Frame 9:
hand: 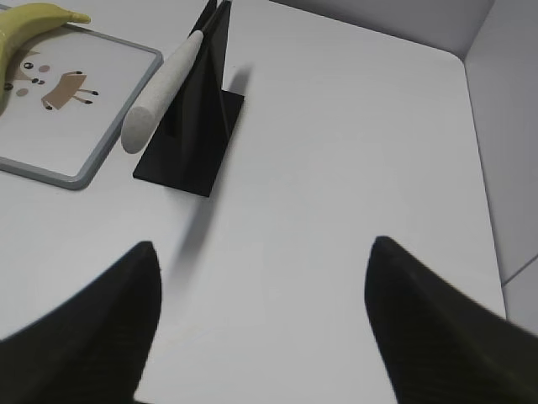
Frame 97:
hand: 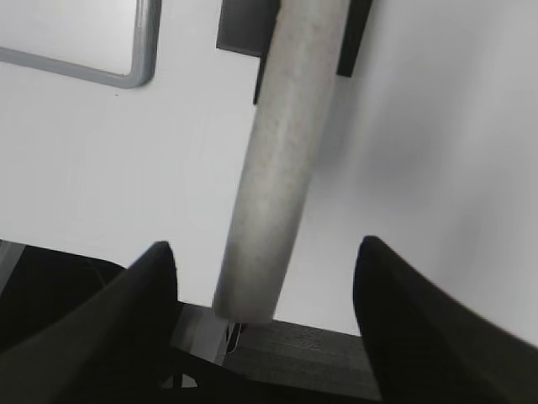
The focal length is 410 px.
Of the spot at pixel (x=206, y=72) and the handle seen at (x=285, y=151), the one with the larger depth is the spot at pixel (x=206, y=72).
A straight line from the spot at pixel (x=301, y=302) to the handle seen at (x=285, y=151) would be 22.6 centimetres long.
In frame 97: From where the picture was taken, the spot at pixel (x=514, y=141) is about 25.4 centimetres away.
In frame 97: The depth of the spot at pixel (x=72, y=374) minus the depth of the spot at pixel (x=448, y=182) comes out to -20.3 centimetres.
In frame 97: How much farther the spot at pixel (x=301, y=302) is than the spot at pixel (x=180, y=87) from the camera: 6.7 centimetres.
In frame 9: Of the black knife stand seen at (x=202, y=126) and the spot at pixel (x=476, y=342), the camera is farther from the black knife stand seen at (x=202, y=126).
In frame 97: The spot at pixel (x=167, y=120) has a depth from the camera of 25.6 centimetres.
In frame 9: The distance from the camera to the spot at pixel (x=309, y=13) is 64.0 centimetres.
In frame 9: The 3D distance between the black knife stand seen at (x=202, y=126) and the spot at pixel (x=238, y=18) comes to 25.0 centimetres.
